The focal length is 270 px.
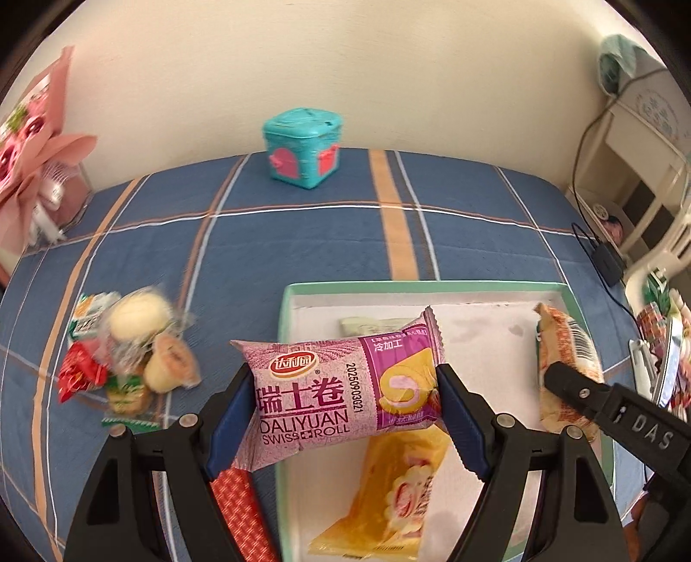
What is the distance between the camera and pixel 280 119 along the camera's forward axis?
0.253 meters

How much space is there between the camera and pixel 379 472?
0.396ft

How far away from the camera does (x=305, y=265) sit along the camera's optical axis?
0.240 m

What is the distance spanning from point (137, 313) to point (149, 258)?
118 millimetres

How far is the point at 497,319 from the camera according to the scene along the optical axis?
0.722ft

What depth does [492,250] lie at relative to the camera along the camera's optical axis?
0.868ft

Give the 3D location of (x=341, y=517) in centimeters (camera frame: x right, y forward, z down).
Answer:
(-0.2, 13.3, 14.8)

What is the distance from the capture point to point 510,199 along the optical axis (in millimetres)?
333

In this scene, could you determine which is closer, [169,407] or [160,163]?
[169,407]

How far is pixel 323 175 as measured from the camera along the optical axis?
0.312 m

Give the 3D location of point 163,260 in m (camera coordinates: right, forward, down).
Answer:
(-0.198, 0.240, -0.041)

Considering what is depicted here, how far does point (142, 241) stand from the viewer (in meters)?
0.254

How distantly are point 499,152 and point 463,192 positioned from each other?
19.2cm

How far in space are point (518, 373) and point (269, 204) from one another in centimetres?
31.3

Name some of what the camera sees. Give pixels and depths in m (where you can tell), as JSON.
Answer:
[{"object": "cream wall", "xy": [346, 65]}, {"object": "blue plaid bed", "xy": [302, 242], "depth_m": 0.255}, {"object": "yellow packet", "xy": [402, 489], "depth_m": 0.109}, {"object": "teal box", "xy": [302, 147], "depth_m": 0.257}, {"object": "pink Swiss roll", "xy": [341, 389], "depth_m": 0.093}]

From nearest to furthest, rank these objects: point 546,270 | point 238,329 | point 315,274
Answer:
point 238,329
point 315,274
point 546,270

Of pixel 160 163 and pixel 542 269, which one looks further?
pixel 160 163

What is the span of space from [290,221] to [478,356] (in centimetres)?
22.6
